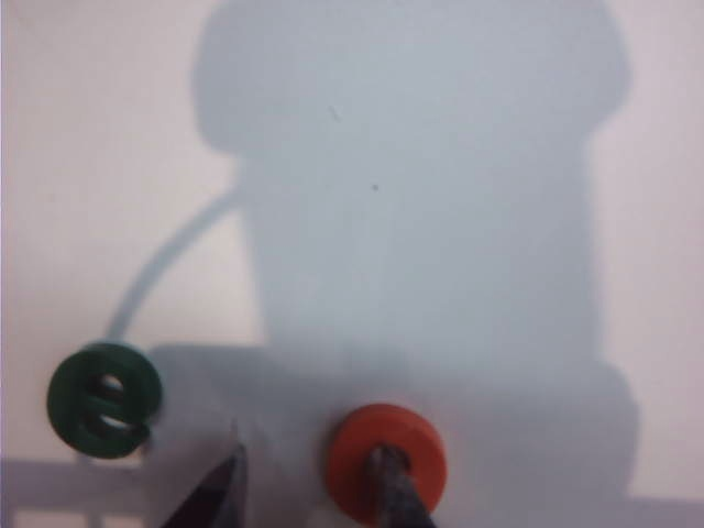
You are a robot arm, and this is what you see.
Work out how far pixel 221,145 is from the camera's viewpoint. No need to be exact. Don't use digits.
ten centimetres
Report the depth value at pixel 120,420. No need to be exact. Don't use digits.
ten centimetres
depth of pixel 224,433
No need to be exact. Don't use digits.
eleven centimetres
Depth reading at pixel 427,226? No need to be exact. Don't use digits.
ten centimetres
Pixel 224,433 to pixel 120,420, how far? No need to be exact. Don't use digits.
two centimetres
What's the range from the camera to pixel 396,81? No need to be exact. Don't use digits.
ten centimetres
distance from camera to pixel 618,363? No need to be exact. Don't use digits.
ten centimetres
